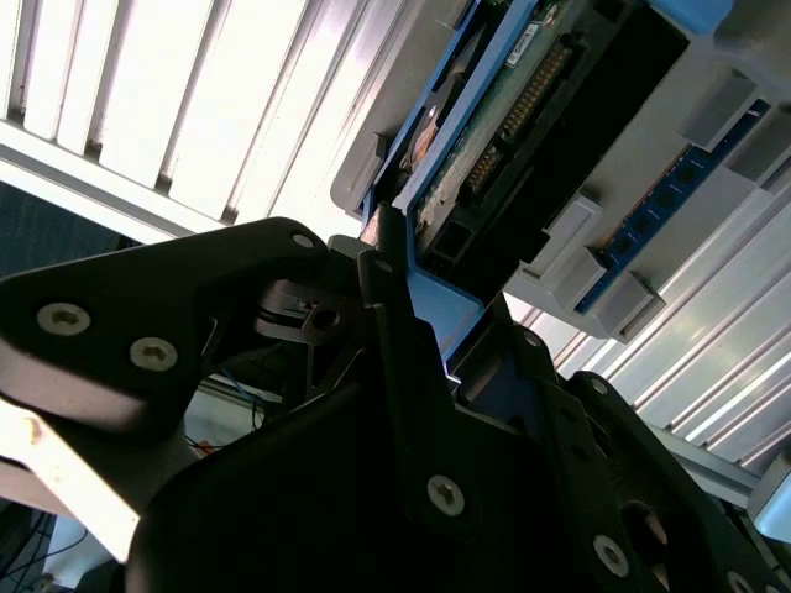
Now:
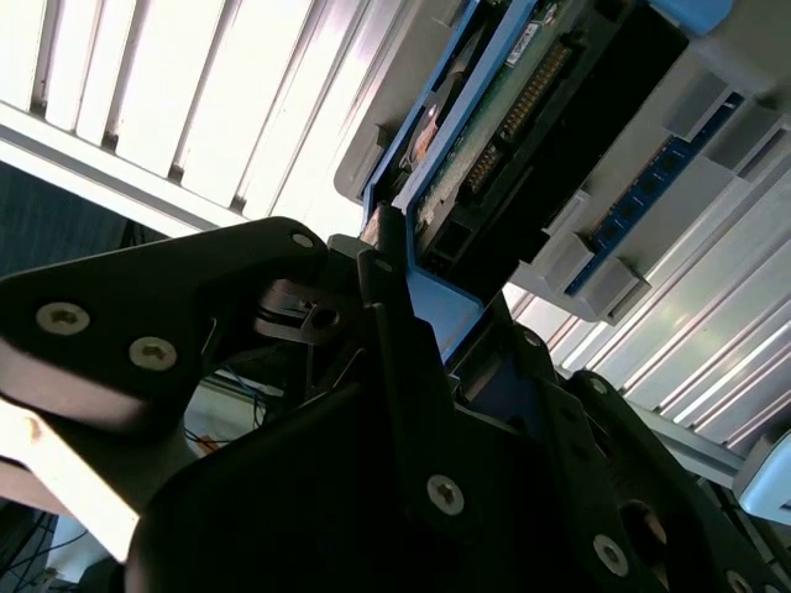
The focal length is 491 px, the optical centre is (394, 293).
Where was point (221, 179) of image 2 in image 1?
[212, 190]
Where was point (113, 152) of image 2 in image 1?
[96, 162]
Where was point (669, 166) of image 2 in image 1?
[687, 177]
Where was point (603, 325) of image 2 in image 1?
[613, 342]
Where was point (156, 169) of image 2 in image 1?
[142, 180]
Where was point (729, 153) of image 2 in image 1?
[751, 164]
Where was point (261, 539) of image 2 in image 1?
on the gripper
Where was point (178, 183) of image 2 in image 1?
[166, 194]
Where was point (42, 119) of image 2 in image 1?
[21, 127]
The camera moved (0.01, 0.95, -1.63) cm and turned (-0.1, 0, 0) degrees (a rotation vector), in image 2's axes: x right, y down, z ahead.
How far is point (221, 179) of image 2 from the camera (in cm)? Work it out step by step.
Match in image 1: (212, 190)
Lens distortion: small
With the camera's turn undone = (212, 190) rotated by (0.1, 0, 0) degrees = (212, 189)
Shift in y = 189 − 179 = 10 px
Pixels from centre = 189 − 293 = -104 px
Depth = (focal length × move down − pixels from centre × move ahead) ÷ shift = (491 × 0.95 − (-104) × (-1.63)) ÷ 10 = (466.45 − 169.52) ÷ 10 = 296.93 ÷ 10 = 29.7 cm
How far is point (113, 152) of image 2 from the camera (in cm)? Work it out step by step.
Match in image 1: (96, 162)
Lens distortion: small
With the camera's turn undone = (96, 162) rotated by (0.1, 0, 0) degrees = (96, 161)
Shift in x = 96 − 113 = -17 px
Pixels from centre = 96 − 394 = -298 px
Depth = (focal length × move right − pixels from centre × move ahead) ÷ shift = (491 × 0.01 − (-298) × (-1.63)) ÷ (-17) = (4.91 − 485.74) ÷ (-17) = -480.83 ÷ (-17) = 28.3 cm
